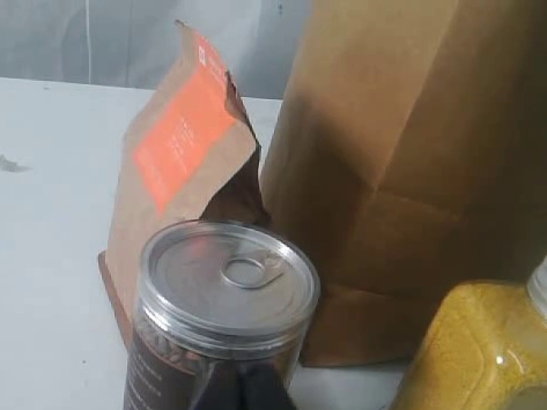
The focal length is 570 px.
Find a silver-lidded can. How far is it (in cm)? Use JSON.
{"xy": [228, 291], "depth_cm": 22.1}
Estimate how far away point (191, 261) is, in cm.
23.2
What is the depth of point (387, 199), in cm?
26.9
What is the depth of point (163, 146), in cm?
31.1
